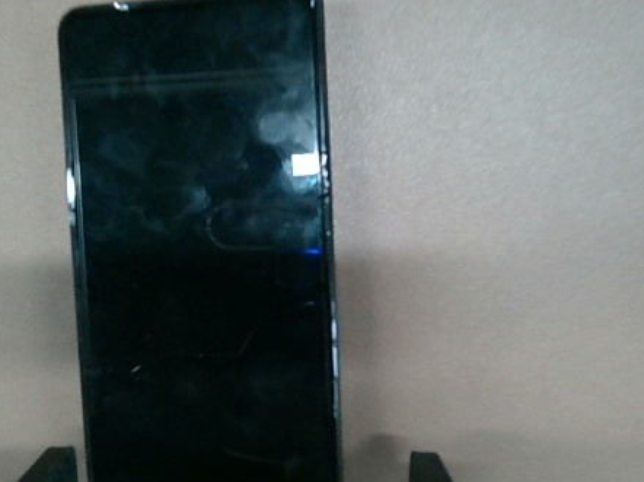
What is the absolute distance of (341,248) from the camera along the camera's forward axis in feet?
0.531

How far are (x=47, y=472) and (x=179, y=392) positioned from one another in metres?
0.036

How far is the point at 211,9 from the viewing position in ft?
0.422

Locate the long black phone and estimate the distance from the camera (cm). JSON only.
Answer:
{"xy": [203, 284], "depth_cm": 13.1}

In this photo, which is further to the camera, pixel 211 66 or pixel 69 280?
pixel 69 280

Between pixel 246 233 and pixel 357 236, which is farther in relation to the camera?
pixel 357 236

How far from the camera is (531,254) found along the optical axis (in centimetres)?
16.2

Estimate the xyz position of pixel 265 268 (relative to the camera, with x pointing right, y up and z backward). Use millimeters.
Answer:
(-13, -6, -131)

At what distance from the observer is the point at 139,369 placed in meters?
0.133

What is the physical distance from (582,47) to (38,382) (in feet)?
0.603

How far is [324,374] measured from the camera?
131 millimetres

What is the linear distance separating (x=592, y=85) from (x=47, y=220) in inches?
6.27

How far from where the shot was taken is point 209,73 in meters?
0.129

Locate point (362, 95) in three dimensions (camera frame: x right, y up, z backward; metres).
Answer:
(0.011, 0.041, -0.159)

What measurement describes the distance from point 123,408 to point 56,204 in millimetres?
67

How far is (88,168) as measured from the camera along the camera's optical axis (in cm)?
13.1

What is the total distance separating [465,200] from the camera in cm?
16.1

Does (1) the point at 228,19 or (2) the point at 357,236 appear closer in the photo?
(1) the point at 228,19
